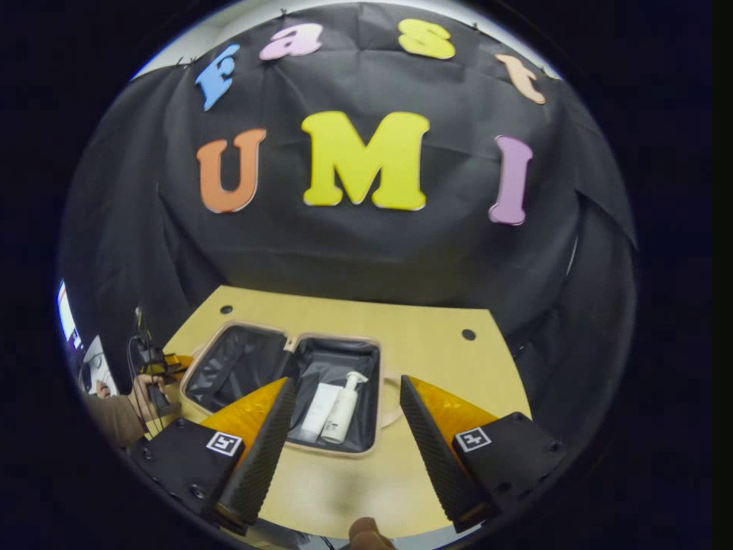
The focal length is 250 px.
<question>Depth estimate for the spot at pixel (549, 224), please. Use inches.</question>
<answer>24.8 in from the camera.</answer>
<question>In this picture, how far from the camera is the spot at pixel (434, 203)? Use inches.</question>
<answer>Around 26.0 in.</answer>
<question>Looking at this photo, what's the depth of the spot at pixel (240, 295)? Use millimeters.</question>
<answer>Around 836 mm.</answer>
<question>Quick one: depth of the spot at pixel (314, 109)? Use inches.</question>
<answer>It's about 21.6 in away.</answer>
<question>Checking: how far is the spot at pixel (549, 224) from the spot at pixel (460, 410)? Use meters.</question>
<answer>Around 0.838 m.</answer>
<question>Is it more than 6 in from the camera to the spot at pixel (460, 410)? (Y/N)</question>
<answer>N</answer>
